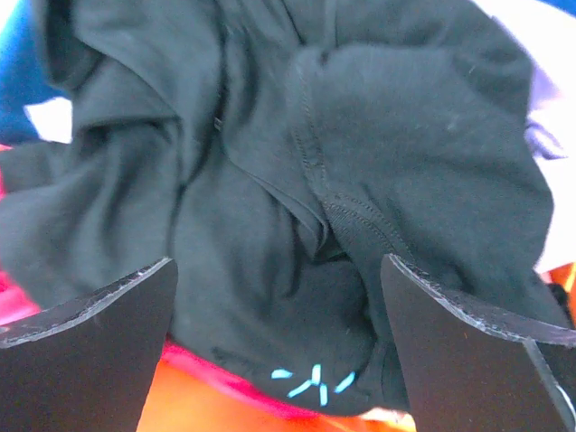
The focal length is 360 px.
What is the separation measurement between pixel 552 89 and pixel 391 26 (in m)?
0.09

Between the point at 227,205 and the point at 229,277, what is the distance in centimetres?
4.0

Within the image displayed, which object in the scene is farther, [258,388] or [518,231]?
[258,388]

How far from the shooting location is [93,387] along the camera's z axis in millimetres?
87

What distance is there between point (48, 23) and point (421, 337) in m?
0.24

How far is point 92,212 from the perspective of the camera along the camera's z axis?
7.50 inches

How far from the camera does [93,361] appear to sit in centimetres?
8.7

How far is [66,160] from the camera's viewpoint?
20.3cm

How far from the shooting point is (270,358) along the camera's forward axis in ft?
0.59

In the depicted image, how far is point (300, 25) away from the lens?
20.4 centimetres

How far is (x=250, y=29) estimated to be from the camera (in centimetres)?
20.9

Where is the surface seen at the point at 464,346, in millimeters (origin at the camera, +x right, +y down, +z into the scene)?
(39, 29, 78)

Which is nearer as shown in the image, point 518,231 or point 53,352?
point 53,352

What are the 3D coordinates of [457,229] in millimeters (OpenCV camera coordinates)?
(78, 6, 163)

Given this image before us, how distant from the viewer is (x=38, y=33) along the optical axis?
0.20 m

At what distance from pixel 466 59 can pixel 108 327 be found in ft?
0.60

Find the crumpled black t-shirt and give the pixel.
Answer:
(270, 171)

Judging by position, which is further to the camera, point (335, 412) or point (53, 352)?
point (335, 412)
